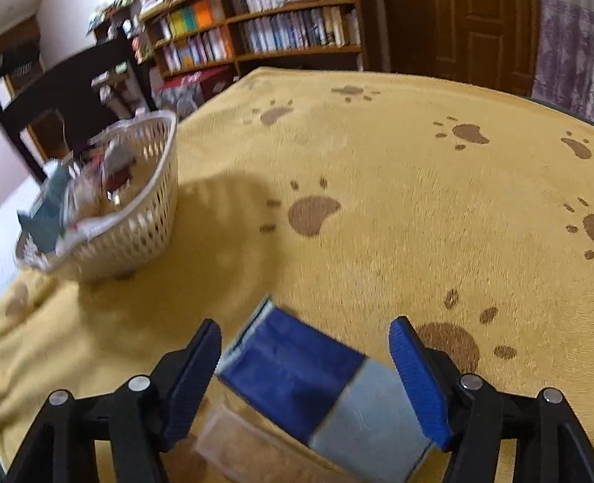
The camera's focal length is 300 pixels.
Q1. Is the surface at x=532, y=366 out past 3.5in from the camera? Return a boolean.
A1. True

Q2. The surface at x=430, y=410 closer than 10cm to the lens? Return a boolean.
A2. True

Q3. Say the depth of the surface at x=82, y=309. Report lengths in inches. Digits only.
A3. 7.9

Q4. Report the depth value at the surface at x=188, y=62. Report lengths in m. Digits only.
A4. 1.803

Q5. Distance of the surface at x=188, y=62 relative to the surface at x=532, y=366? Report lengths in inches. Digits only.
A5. 92.6

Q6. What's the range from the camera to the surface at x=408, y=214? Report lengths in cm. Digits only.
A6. 20.8

